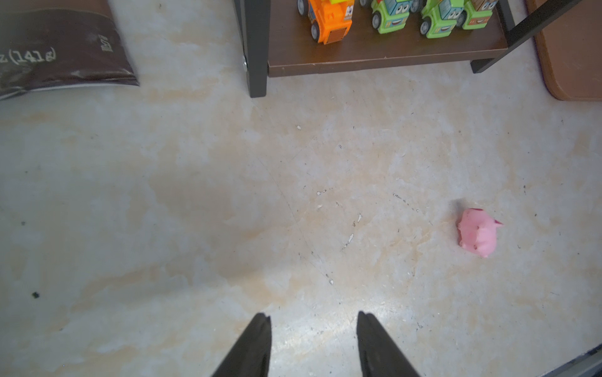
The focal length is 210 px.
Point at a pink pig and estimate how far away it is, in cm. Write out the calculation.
Location: (477, 225)
Edge pixels: (470, 251), (486, 213)
Span in the image = √((486 − 470)² + (251 − 213)²) = 41 px
Physical span ≈ 4.0 cm
Depth = focal length × physical span ÷ span in the image = 210 × 4.0 ÷ 41 = 20.5 cm
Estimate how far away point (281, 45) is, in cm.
16.7
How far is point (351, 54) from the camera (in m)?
0.180
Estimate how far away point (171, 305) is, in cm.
16.2
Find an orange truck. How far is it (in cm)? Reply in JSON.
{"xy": [329, 13], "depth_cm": 15.4}
